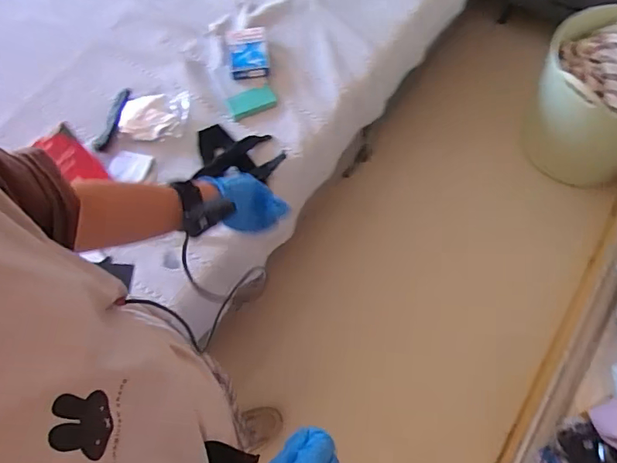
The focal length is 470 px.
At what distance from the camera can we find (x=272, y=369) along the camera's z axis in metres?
1.533

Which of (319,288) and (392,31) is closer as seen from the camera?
(392,31)

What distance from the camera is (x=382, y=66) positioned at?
4.285 feet

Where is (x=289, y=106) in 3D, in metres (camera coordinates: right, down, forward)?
(-0.049, -0.319, 1.211)

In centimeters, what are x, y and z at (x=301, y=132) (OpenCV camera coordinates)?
(-1.7, -24.9, 119.5)

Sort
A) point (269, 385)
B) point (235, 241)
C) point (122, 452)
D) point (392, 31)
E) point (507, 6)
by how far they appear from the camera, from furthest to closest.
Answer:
point (507, 6), point (269, 385), point (392, 31), point (235, 241), point (122, 452)

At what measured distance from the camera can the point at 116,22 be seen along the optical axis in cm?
137.2

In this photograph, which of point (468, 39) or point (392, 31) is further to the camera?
point (468, 39)

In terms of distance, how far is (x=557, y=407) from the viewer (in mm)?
1253

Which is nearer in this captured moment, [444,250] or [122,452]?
[122,452]

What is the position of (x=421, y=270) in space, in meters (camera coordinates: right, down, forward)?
(0.392, 0.136, 1.641)

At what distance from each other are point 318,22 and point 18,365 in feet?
4.178

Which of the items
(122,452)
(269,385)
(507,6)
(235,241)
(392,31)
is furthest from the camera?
(507,6)

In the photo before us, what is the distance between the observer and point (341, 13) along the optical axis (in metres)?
1.331

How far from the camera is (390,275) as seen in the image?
5.406ft

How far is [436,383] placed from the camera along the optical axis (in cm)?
155.3

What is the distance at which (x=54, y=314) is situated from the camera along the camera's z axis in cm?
28.1

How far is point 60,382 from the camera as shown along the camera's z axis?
0.266 meters

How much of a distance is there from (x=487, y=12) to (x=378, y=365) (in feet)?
4.567

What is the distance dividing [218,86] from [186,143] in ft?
0.585

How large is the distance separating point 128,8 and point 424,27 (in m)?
0.864

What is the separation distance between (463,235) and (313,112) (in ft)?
2.370

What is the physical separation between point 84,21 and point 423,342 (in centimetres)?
144.7
